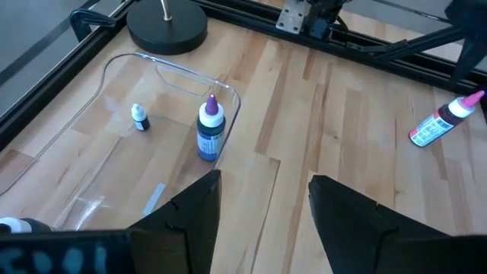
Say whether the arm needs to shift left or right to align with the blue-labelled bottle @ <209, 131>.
left
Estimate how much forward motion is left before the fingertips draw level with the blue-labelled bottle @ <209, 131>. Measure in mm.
176
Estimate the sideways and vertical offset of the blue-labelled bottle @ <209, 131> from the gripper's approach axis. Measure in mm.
left: 52 / down: 34
